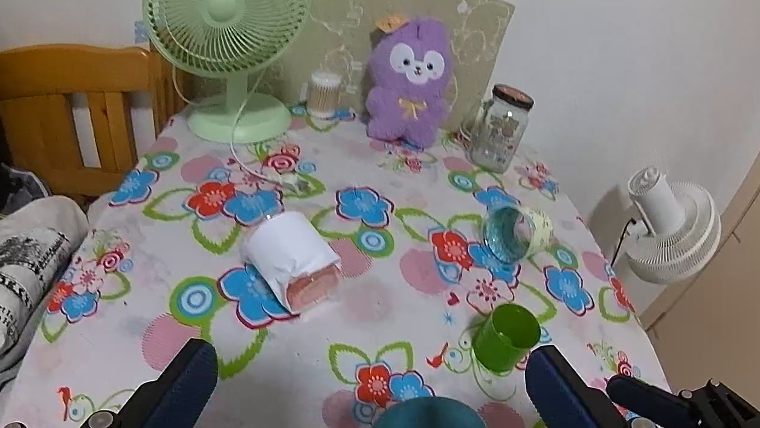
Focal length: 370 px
Input: How long is the white-wrapped cup at (x=290, y=254) physically?
A: 5.6 in
B: 3.5 in
Output: B
Input: Tell me how wide the white-wrapped cup at (x=290, y=254) is.
A: 1.2 in
B: 4.8 in
C: 2.4 in
Output: C
Input: how far away is the purple plush toy from the camera in this shot
A: 21.6 in
B: 43.9 in
C: 88.9 in
Output: A
Input: Depth of the white-wrapped cup at (x=290, y=254) from the viewer?
A: 11.9 in
B: 5.6 in
C: 2.6 in
D: 25.5 in
Output: A
